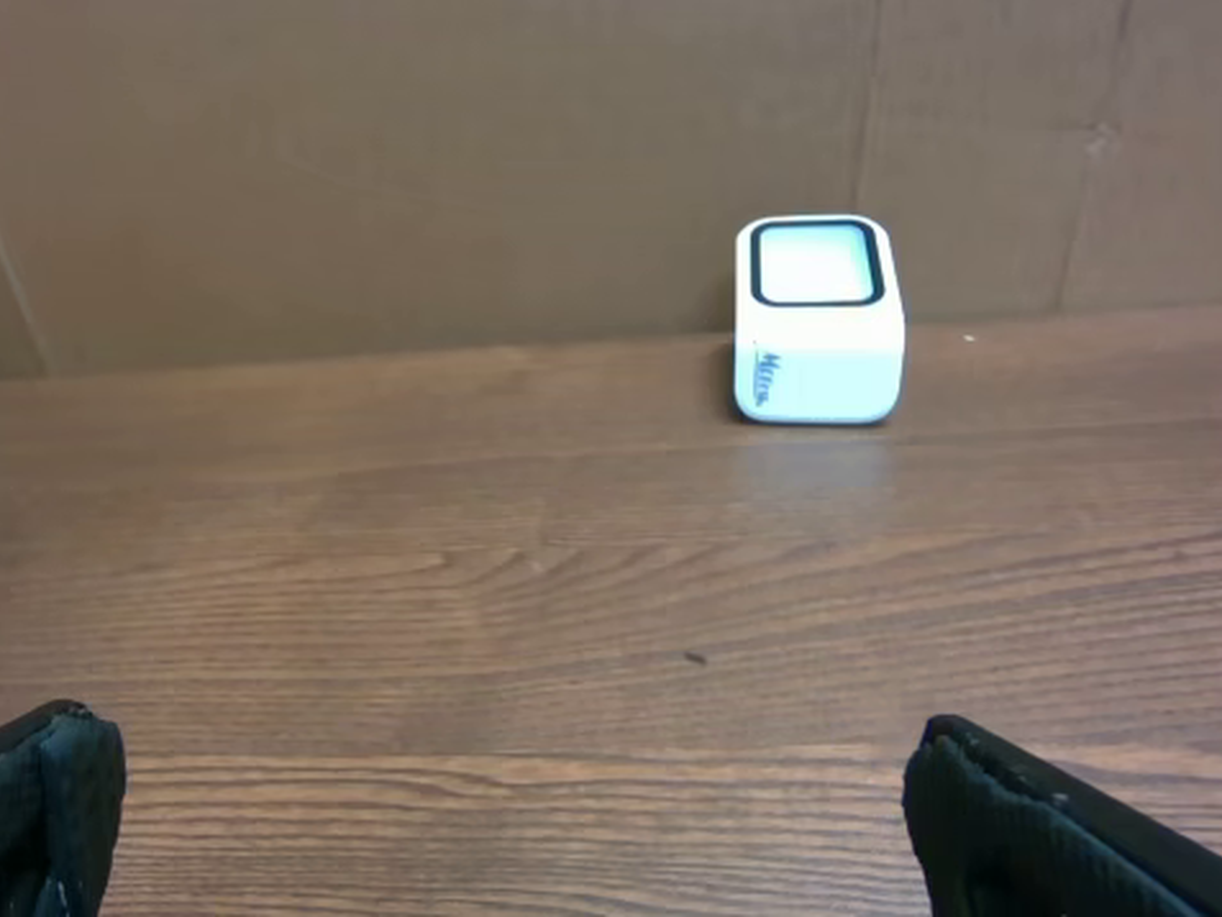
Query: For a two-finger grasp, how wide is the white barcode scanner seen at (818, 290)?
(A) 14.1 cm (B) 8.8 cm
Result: (B) 8.8 cm
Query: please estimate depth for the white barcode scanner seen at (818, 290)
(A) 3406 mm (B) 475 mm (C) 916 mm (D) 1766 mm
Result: (B) 475 mm
